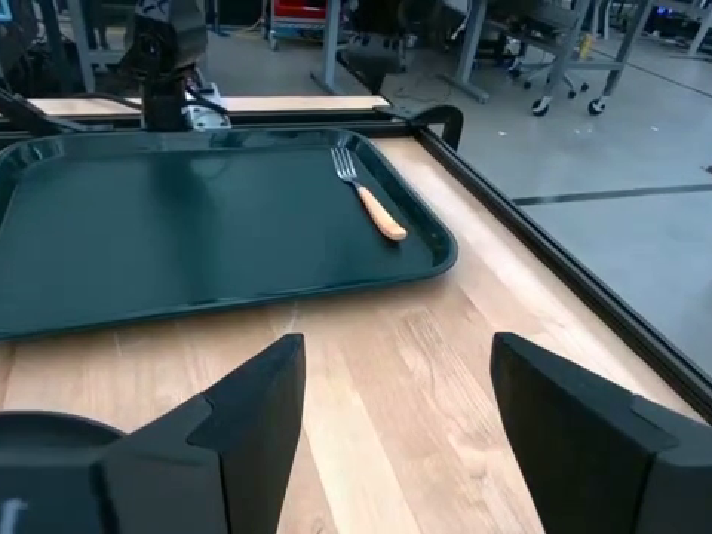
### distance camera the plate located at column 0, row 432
27 cm

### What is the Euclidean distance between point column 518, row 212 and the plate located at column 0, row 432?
51 cm

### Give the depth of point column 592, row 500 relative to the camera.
7 cm

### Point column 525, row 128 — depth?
339 cm

